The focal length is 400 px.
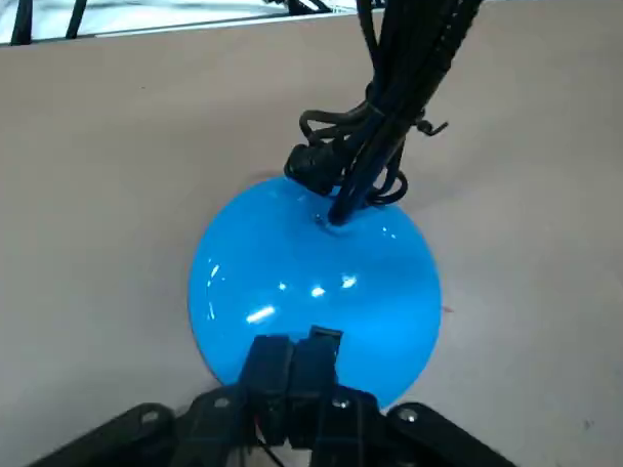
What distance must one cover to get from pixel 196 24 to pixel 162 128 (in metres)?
0.100

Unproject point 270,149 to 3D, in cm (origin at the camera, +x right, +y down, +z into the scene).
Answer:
(-2.6, -5.3, 25.1)

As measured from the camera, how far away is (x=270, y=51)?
280mm

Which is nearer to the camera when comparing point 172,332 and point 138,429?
point 138,429

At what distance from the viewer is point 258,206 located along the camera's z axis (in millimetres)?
222

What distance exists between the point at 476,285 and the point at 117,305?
0.672 feet

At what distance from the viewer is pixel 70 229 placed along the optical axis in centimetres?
21.2

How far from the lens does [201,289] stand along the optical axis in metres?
0.205

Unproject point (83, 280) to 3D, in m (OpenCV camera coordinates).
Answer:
(-0.117, 0.024, 0.204)

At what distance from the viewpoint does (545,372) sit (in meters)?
0.229

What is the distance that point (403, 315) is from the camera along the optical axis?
0.217m

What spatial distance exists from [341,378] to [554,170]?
8.75 inches

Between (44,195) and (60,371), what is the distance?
0.310 feet

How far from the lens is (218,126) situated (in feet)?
0.822

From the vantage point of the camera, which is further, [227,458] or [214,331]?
[214,331]

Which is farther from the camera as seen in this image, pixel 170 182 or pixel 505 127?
pixel 505 127

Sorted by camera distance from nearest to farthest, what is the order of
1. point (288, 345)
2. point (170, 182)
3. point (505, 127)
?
point (288, 345)
point (170, 182)
point (505, 127)

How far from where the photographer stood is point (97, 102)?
0.242 metres

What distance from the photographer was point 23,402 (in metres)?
0.180

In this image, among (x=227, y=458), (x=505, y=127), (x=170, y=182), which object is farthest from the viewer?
(x=505, y=127)

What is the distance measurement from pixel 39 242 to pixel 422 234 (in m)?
0.216

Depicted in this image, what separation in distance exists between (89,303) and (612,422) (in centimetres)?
29.7

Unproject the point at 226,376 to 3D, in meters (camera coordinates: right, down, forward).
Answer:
(-0.041, 0.069, 0.192)
